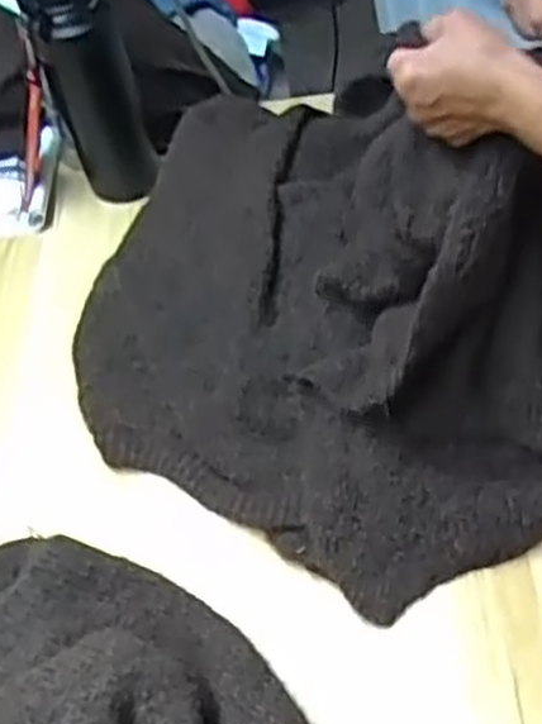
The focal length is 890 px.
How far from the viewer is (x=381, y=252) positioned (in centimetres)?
70.8

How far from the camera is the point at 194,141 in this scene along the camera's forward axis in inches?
34.10

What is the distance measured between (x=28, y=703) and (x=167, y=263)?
392 millimetres

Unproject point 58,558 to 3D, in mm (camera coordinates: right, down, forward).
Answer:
(-159, 152, 688)

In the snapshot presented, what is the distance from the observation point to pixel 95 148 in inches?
40.16

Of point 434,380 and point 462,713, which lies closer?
point 462,713

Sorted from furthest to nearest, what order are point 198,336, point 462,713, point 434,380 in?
point 198,336 → point 434,380 → point 462,713

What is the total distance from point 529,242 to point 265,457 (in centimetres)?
26.9

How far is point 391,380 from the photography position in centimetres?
64.6

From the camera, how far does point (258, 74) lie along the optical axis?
143.0 cm

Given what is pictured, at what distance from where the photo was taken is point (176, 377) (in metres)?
0.792

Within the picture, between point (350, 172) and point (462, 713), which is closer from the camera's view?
point (462, 713)

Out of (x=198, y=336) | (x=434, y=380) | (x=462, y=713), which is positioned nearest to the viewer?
(x=462, y=713)

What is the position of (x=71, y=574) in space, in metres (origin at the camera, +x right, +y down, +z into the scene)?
(-0.149, 0.162, 0.681)

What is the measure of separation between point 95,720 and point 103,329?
38.8 cm

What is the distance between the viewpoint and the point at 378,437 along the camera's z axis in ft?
2.222

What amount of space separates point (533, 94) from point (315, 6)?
224.0 centimetres

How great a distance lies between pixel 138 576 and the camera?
67.7cm

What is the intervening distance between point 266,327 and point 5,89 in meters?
0.500

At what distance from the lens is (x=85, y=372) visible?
2.725 feet

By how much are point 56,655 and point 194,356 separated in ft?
0.948

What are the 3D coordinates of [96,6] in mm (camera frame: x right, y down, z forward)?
(-156, -324, 946)

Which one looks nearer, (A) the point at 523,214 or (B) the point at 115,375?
(A) the point at 523,214
